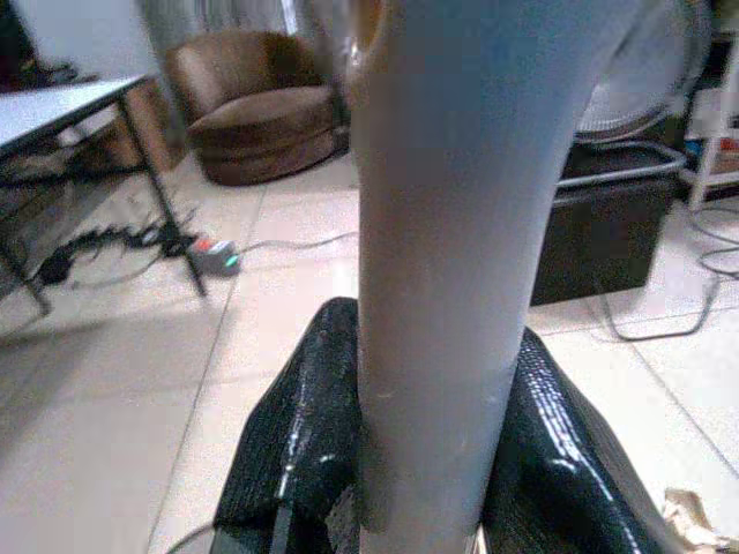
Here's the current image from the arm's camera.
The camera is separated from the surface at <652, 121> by 104.0 centimetres.
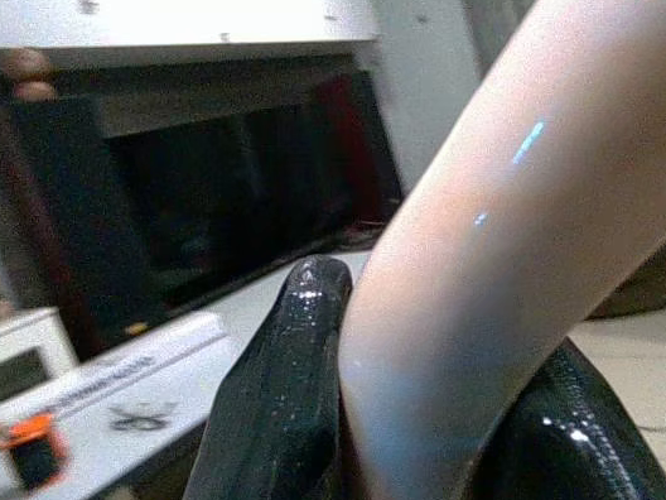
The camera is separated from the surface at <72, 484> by 83.5 centimetres.
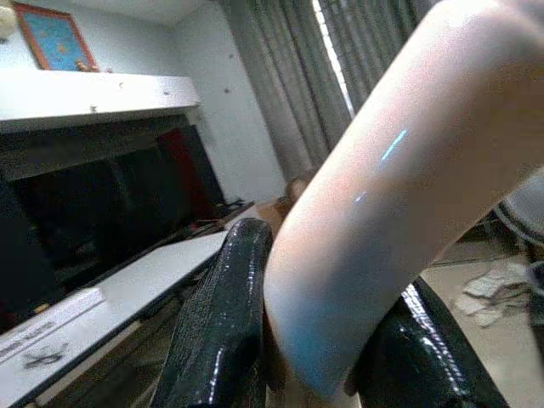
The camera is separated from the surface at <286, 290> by 6.2 centimetres.
